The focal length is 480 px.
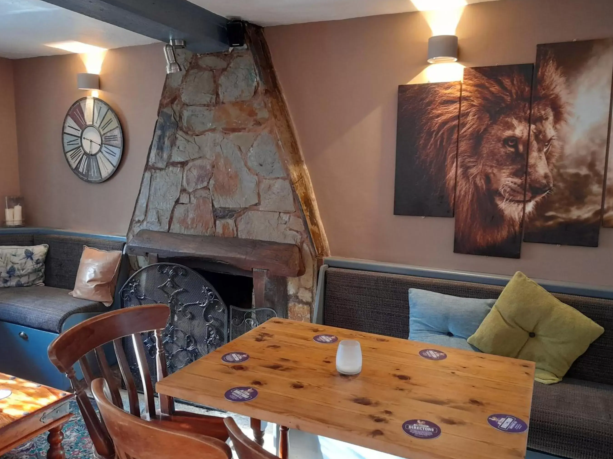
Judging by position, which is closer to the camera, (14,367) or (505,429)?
(505,429)

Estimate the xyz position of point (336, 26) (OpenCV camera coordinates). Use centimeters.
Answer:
(18, -122, 287)

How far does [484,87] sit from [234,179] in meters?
1.58

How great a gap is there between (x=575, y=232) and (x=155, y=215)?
263cm

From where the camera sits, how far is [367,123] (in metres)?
2.86

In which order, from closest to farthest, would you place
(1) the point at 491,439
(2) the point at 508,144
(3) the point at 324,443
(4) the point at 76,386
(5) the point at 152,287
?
(1) the point at 491,439, (4) the point at 76,386, (3) the point at 324,443, (2) the point at 508,144, (5) the point at 152,287

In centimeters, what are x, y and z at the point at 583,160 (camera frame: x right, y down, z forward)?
(137, -34, 237)

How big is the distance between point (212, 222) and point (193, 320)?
2.15 feet

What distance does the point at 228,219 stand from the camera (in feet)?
10.3

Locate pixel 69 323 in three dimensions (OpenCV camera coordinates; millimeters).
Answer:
(-1563, 624, 3174)

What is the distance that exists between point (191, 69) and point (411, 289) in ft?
6.64

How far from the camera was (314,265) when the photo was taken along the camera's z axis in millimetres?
2925

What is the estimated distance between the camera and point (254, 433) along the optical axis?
2.01 m

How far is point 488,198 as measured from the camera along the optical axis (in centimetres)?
258

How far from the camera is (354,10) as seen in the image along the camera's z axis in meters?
2.66

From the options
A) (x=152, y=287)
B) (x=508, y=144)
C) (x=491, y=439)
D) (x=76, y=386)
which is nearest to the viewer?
(x=491, y=439)

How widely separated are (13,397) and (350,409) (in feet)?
5.48

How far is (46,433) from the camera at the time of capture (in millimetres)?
2703

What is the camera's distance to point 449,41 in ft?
8.17

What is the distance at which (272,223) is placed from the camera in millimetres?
2997

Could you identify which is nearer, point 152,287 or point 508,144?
point 508,144

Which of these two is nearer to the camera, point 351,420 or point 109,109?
point 351,420

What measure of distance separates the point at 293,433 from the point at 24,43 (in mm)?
3372
